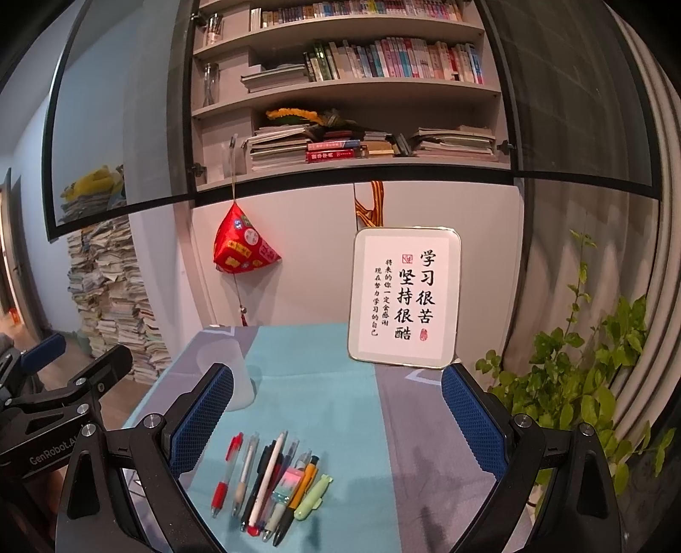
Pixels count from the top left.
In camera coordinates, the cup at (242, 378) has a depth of 14.2 in.
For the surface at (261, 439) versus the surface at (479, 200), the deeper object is the surface at (479, 200).
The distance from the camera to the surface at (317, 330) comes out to 22.8 in.
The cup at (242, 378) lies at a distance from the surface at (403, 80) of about 33.6 in.
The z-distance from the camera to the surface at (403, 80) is 22.5 in.
